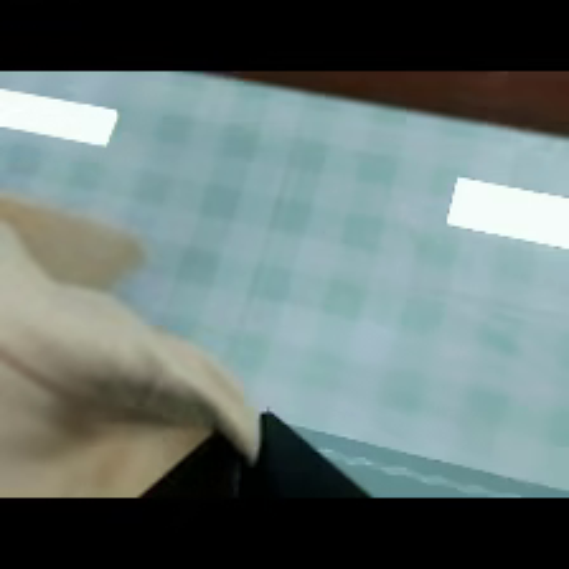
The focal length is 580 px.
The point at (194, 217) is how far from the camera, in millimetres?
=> about 623 millimetres
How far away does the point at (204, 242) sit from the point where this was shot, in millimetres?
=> about 614 millimetres
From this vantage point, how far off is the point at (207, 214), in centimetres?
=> about 62.5 centimetres
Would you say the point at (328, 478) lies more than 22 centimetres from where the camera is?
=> nope
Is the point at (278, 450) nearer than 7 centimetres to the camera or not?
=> nope
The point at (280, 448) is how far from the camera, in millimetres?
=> about 164 millimetres
